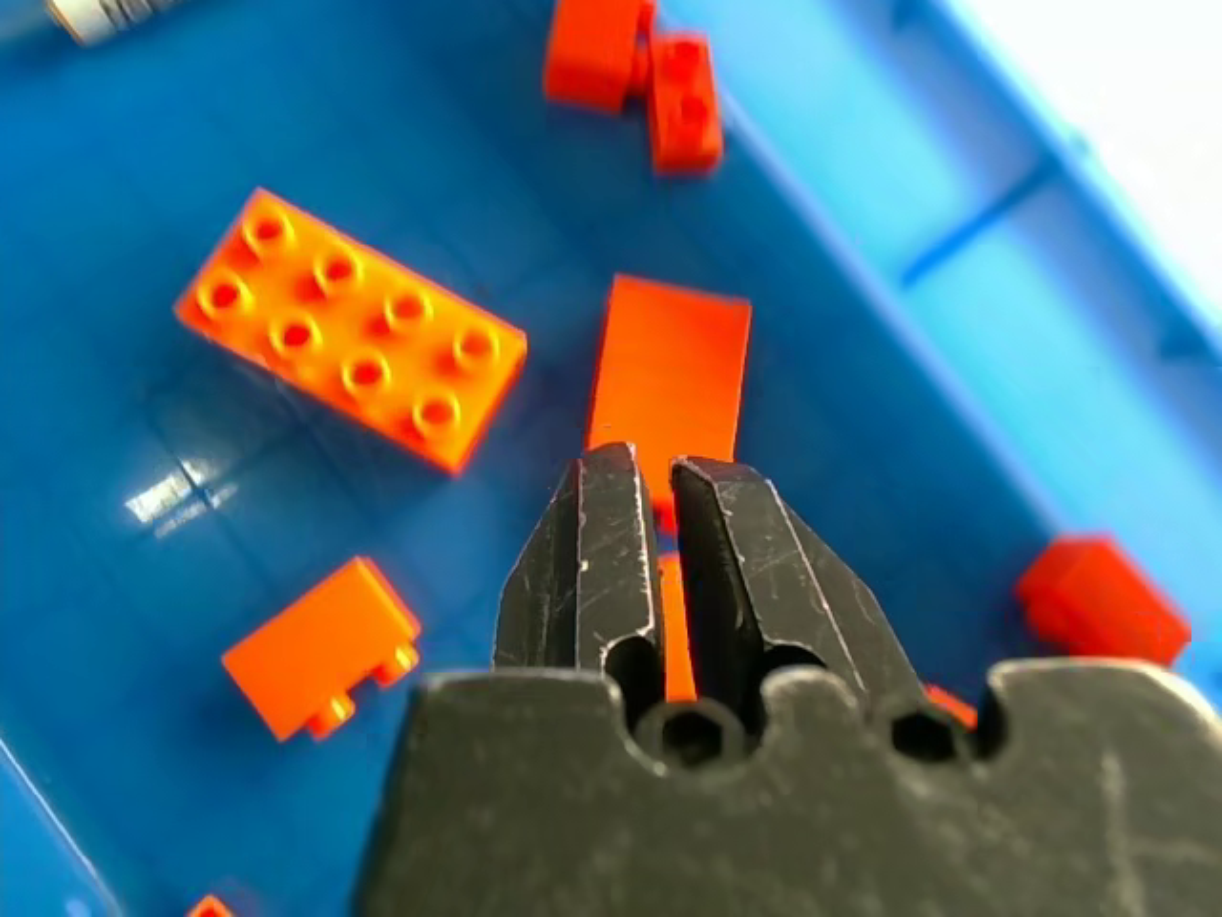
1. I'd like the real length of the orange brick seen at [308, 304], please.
6.1 cm
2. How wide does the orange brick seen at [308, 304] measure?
2.9 cm
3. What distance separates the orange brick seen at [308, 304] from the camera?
14.2 cm
